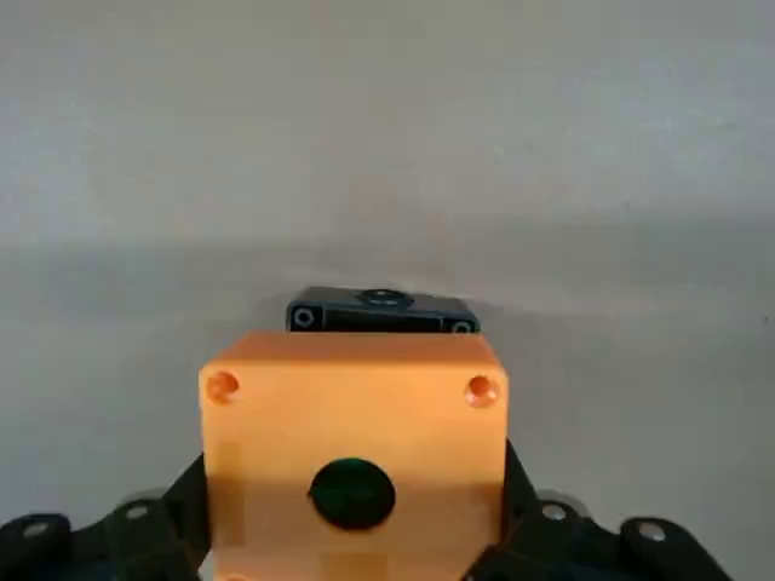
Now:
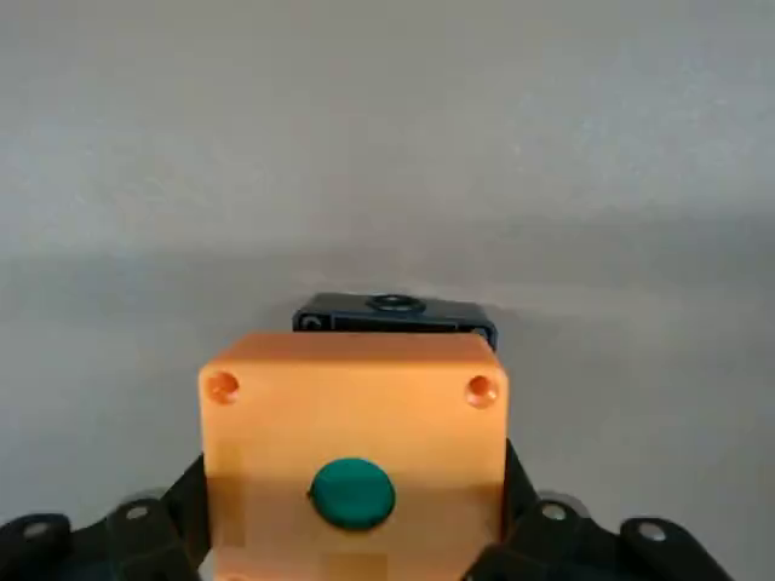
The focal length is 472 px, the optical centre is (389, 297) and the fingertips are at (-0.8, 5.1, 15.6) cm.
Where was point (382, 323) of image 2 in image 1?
[372, 316]
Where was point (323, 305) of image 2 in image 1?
[315, 298]
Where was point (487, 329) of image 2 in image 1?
[471, 323]
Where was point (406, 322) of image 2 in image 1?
[395, 315]
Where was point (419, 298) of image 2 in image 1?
[408, 293]
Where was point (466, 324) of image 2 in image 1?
[451, 318]
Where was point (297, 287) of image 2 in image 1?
[288, 281]
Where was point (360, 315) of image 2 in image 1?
[350, 308]
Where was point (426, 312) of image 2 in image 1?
[414, 306]
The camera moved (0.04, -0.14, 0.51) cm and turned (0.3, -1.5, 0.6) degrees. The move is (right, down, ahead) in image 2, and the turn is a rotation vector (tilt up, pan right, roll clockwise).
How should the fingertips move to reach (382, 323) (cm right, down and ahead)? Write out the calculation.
Same point in image 1: (372, 316)
Lens distortion: small
Without the rotation = (372, 316) rotated by (-0.3, 1.5, -0.6) degrees = (385, 319)
Disparity in y = 319 - 323 = -4 px, too small to triangulate
Depth ≈ 15.9 cm
Right of the camera = (x - centre x) × depth / focal length = (382 - 389) × 15.9 / 472 = -0.2 cm
Down from the camera = (y - centre y) × depth / focal length = (323 - 297) × 15.9 / 472 = 0.9 cm
From the fingertips = (right, down, depth) - fingertips = (-0.2, 0.9, 15.9) - (-0.8, 5.1, 15.6) = (0.6, -4.2, 0.3) cm
Would closing now pinch that exact spot? no
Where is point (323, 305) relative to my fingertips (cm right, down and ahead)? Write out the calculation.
Same point in image 1: (315, 298)
Lens distortion: small
Without the rotation = (315, 298) rotated by (-0.3, 1.5, -0.6) degrees = (328, 301)
Disparity in x = 328 - 323 = 5 px, too small to triangulate
Depth ≈ 16.8 cm
Right of the camera = (x - centre x) × depth / focal length = (323 - 389) × 16.8 / 472 = -2.3 cm
Down from the camera = (y - centre y) × depth / focal length = (305 - 297) × 16.8 / 472 = 0.3 cm
From the fingertips = (right, down, depth) - fingertips = (-2.3, 0.3, 16.8) - (-0.8, 5.1, 15.6) = (-1.5, -4.8, 1.2) cm
Would closing now pinch that exact spot? no
